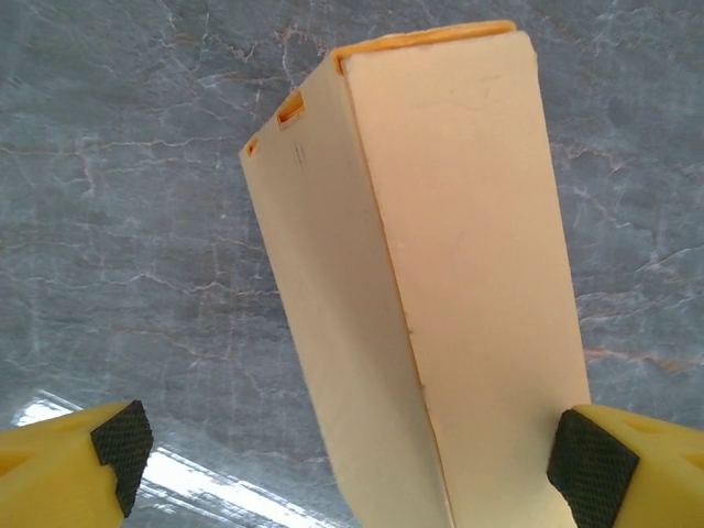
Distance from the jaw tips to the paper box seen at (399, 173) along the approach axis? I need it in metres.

0.009 metres

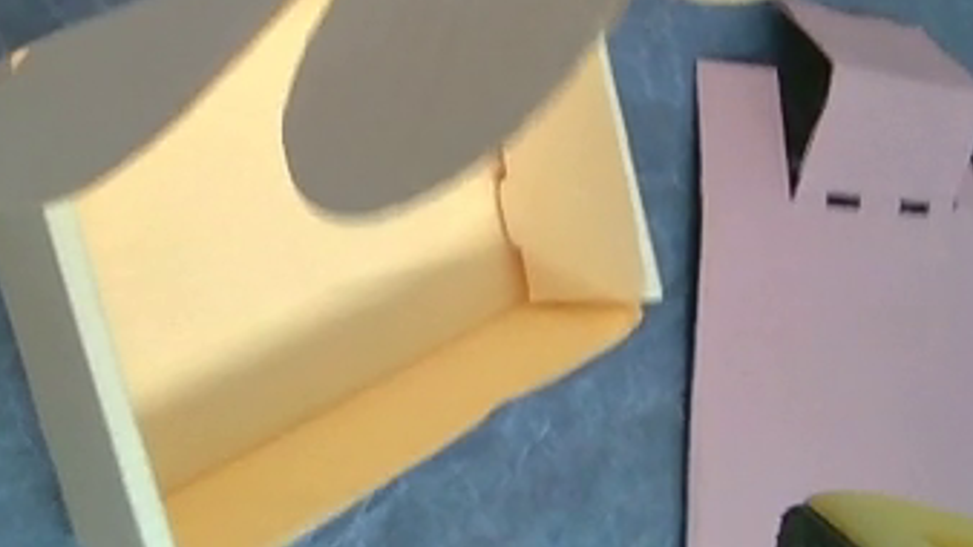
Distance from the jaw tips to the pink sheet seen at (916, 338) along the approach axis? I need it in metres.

0.286 metres

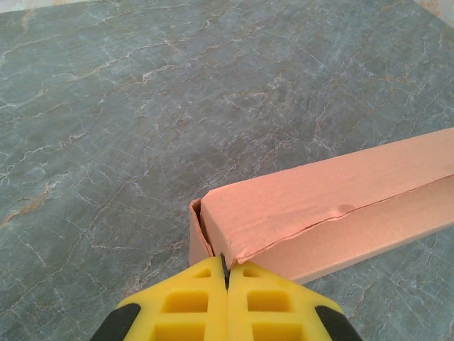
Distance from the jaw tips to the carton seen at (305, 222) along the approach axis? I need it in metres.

0.009 metres

